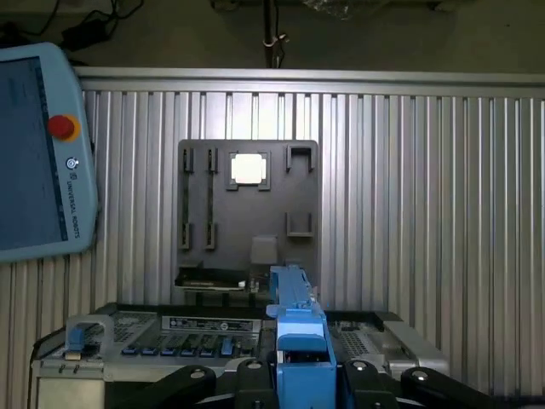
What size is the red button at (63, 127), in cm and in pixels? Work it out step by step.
Actual size: about 3.3 cm
Edge pixels: (48, 127), (74, 127)
Size in the image = 74 - 48 = 26 px
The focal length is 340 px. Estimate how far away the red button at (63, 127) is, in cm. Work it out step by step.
Depth = focal length * actual size / size in the image = 340 * 3.3 / 26 = 43.2 cm
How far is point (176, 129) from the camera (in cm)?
50.5
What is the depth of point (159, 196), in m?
0.499
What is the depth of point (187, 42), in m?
1.352
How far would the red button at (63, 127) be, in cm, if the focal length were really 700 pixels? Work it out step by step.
Depth = focal length * actual size / size in the image = 700 * 3.3 / 26 = 88.8 cm
